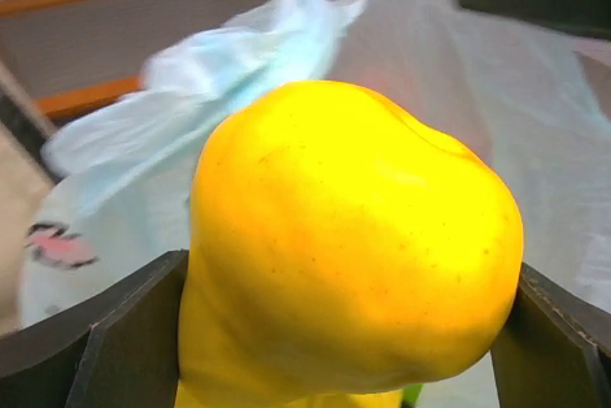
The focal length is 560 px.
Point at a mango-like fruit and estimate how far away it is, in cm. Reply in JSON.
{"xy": [358, 244], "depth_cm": 9.6}
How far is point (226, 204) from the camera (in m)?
0.102
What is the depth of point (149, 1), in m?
0.636
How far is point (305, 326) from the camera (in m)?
0.099
